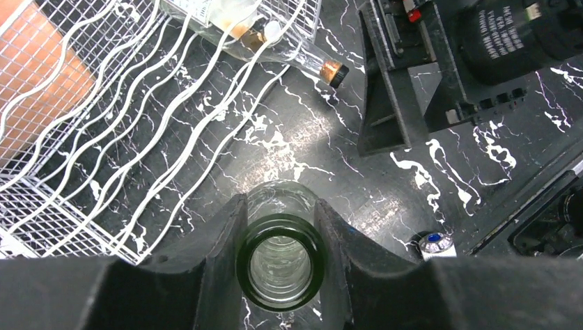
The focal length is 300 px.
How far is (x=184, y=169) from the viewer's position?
15.53 inches

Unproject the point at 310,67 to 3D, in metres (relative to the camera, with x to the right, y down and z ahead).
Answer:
(0.023, -0.121, 0.376)

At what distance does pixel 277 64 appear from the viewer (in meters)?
0.416

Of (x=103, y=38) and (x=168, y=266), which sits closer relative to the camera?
(x=168, y=266)

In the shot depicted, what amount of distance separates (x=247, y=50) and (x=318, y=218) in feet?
1.030

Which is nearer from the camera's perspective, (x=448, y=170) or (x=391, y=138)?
(x=391, y=138)

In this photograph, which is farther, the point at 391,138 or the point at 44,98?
the point at 44,98

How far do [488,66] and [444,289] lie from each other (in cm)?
19.8

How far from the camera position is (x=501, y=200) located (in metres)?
0.400

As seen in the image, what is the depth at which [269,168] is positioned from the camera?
0.397 metres

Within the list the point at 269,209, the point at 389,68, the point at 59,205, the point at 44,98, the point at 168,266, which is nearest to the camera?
the point at 168,266

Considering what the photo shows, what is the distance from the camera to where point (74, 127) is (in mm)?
396

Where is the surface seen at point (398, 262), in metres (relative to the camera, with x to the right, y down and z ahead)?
(0.026, 0.024, 0.073)

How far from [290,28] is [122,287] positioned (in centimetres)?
39.7

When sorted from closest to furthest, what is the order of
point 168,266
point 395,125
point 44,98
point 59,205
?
point 168,266 < point 395,125 < point 59,205 < point 44,98

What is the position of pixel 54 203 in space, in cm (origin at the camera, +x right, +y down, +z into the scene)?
(-28.9, 4.7, 35.7)

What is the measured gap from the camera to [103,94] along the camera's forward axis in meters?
0.403

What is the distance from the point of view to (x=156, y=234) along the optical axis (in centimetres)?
38.3

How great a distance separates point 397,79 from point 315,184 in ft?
0.712

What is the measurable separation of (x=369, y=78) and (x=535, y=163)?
13.28 inches

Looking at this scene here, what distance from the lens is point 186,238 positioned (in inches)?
3.66

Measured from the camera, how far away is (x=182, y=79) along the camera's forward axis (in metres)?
0.410

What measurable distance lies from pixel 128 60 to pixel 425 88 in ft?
1.346
